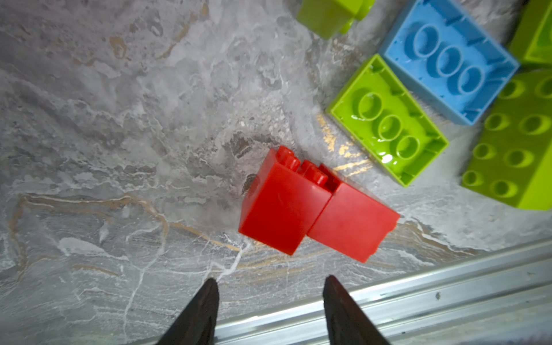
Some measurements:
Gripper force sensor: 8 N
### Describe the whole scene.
Several toy building bricks in red, green and blue lie on a grey marbled surface with white and brown veins. Two dark gripper fingers reach in from the bottom edge, near the red bricks. A shiny metallic strip runs along the lower right.

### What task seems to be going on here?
The gripper seems to be getting ready to pick up or sort toy bricks.

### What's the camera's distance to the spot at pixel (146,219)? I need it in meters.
0.125 meters

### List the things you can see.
Toy bricks, marbled surface, metallic strip, dark gripper fingers

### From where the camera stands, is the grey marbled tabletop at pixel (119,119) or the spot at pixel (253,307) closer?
The grey marbled tabletop at pixel (119,119)

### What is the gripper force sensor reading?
8 N

